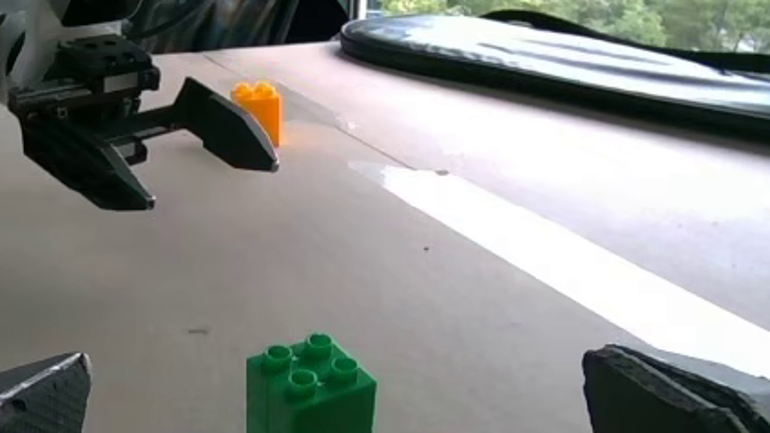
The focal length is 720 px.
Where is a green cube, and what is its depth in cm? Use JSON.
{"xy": [308, 392], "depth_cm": 21.9}
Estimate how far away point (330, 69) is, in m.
0.763
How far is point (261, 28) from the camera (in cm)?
105.3
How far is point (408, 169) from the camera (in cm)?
49.5
